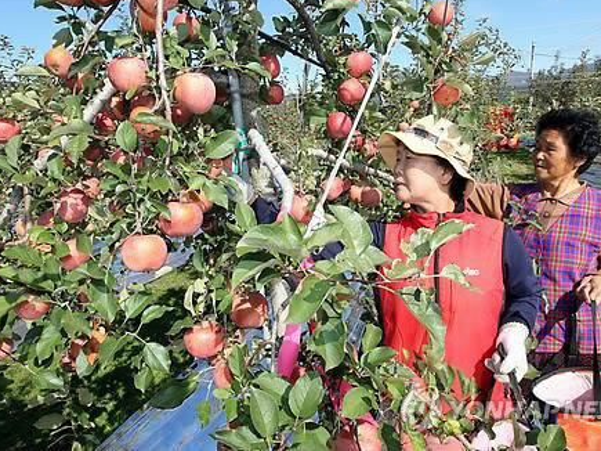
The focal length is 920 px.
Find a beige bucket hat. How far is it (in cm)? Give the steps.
Pixel: (431, 144)
Opposite edges: (383, 133), (471, 157)
Apparent size = sqrt((471 - 383)^2 + (157 - 133)^2) = 91 px
True size ≈ 27.1 cm
Distance from the camera = focal length * true size / apparent size = 920 * 27.1 / 91 = 274.0 cm
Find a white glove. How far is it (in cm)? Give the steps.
Pixel: (513, 352)
Opposite edges: (503, 382), (517, 323)
Apparent size = sqrt((517 - 503)^2 + (382 - 323)^2) = 61 px
True size ≈ 17.1 cm
Distance from the camera = focal length * true size / apparent size = 920 * 17.1 / 61 = 257.9 cm
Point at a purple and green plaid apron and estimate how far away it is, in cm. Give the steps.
Pixel: (564, 264)
Opposite edges: (535, 184), (578, 352)
Apparent size = sqrt((578 - 535)^2 + (352 - 184)^2) = 173 px
True size ≈ 67.4 cm
Distance from the camera = focal length * true size / apparent size = 920 * 67.4 / 173 = 358.4 cm
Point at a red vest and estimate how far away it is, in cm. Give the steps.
Pixel: (452, 295)
Opposite edges: (449, 213), (455, 390)
Apparent size = sqrt((455 - 449)^2 + (390 - 213)^2) = 177 px
True size ≈ 52.8 cm
Distance from the camera = focal length * true size / apparent size = 920 * 52.8 / 177 = 274.4 cm
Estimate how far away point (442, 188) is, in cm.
281.9
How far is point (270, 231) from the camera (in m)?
1.866
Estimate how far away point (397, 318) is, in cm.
273.5
